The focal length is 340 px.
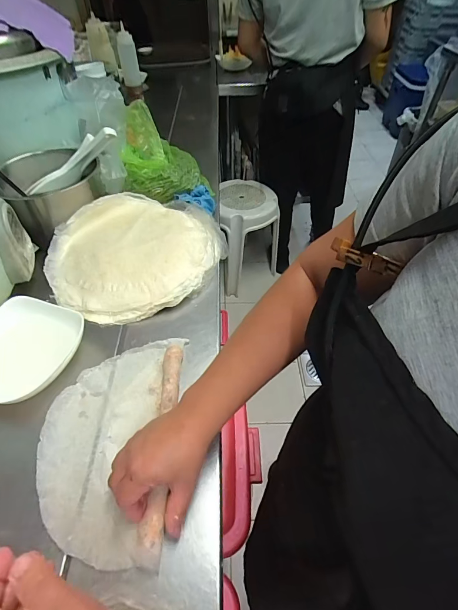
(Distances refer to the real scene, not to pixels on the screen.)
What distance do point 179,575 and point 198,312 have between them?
12.70 inches

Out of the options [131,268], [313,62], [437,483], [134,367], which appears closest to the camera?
[437,483]

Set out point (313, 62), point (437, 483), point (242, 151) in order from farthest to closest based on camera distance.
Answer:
point (242, 151) > point (313, 62) > point (437, 483)

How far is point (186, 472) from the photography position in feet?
1.018

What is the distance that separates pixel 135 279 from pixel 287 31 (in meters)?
0.979

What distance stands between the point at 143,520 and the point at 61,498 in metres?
0.097

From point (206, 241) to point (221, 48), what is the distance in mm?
1295

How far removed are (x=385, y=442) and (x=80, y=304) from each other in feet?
1.565

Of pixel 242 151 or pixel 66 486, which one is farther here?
pixel 242 151

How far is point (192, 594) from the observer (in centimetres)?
30.3

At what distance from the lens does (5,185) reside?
2.073 ft

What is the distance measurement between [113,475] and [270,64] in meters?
1.266

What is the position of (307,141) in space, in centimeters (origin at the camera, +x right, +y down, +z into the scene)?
(30.4, -63.4, 129.5)

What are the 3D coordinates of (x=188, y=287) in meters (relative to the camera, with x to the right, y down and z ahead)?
(-0.065, -0.028, 0.535)

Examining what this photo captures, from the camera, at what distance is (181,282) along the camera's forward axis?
534 mm

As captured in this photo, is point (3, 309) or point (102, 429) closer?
point (102, 429)

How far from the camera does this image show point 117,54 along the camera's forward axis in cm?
136.5

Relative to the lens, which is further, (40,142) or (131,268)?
(40,142)

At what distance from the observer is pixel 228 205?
4.732ft

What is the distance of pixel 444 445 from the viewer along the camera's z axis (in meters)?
0.167

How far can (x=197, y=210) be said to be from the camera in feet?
2.153

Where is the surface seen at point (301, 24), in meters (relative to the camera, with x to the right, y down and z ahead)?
(0.217, -0.841, 1.003)

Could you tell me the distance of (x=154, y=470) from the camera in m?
0.303
